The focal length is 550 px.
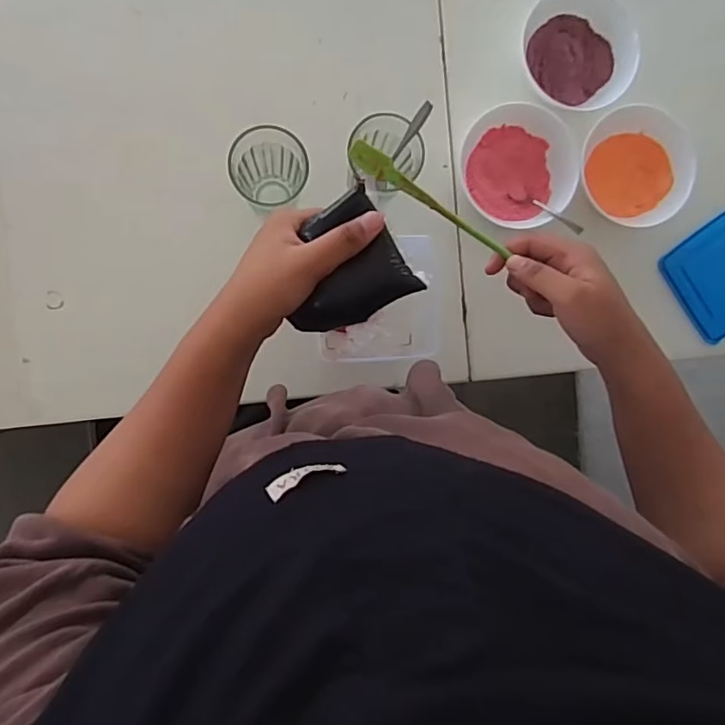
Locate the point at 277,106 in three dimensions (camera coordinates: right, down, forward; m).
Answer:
(-0.103, -0.309, 0.659)

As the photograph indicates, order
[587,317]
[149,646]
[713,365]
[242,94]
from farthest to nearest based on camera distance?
[713,365] → [242,94] → [587,317] → [149,646]

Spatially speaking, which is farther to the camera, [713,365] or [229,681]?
[713,365]

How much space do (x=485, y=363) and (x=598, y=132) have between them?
34.2 centimetres

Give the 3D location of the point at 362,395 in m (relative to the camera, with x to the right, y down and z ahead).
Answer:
(0.000, 0.031, 0.510)

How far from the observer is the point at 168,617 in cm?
22.1

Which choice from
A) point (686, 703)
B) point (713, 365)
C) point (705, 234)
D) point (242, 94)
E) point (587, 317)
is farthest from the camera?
point (713, 365)

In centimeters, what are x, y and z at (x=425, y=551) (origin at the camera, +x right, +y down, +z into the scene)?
(2.5, 7.6, 22.0)

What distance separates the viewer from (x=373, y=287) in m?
0.391

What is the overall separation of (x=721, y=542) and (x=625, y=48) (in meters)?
0.602

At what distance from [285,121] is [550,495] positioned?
564 mm

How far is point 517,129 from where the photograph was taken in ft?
2.209

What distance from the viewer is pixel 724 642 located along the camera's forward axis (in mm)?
209

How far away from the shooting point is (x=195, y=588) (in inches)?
9.06

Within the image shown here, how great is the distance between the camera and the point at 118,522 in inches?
13.56

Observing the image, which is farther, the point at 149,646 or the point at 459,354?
the point at 459,354

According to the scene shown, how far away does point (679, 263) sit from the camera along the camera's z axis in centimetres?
72.8

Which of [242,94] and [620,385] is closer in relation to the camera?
[620,385]

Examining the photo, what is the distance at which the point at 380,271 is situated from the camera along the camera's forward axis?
1.260 ft

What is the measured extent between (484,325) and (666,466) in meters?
0.333

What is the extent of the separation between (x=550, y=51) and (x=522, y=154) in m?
0.134

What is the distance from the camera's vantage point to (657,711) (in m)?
0.179

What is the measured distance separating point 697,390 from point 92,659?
43.42 inches
